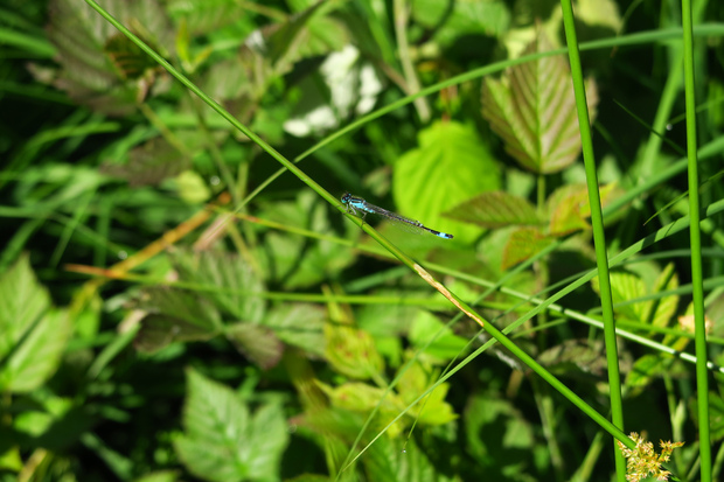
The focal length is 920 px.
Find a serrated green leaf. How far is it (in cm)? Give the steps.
Location: (537, 111)
Edge pixels: (527, 47), (549, 172)
Size in pixels = √((549 − 527)² + (172 − 47)²) = 127 px
Actual size ≈ 4.6 cm
Depth = focal length × actual size ÷ size in pixels = 920 × 4.6 ÷ 127 = 33.3 cm
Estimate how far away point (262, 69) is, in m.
0.365
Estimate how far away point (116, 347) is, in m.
0.411
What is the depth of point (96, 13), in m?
0.365
